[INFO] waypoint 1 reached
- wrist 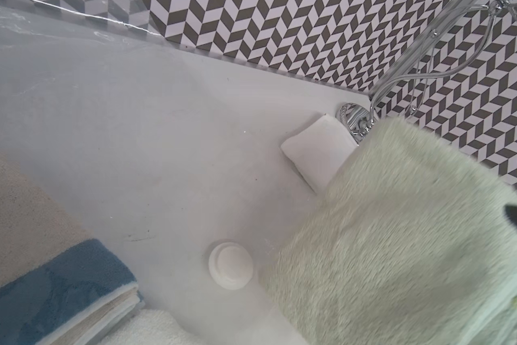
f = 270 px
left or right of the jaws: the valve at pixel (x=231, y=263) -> left
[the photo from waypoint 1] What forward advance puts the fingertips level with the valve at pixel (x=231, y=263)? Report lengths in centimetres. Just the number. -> 20.1
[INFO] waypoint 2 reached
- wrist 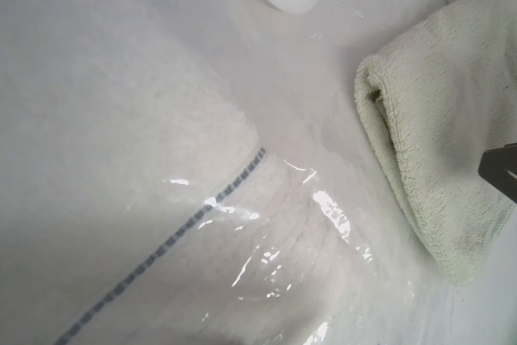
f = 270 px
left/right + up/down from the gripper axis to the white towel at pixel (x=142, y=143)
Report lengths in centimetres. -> left: 4.3; up: 6.4
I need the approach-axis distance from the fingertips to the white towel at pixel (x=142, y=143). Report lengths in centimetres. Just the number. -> 1.4
